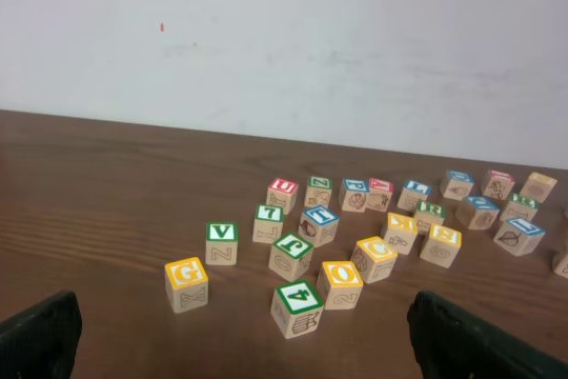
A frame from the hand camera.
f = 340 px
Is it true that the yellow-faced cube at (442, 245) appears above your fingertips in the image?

yes

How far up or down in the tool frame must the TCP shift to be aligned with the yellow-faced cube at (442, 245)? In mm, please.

down by 133

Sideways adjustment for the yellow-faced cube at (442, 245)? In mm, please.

right by 206

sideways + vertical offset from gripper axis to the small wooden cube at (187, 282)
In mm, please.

left by 44, down by 117

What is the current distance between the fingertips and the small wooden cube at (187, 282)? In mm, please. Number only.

191

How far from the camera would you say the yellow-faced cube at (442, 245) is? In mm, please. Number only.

350

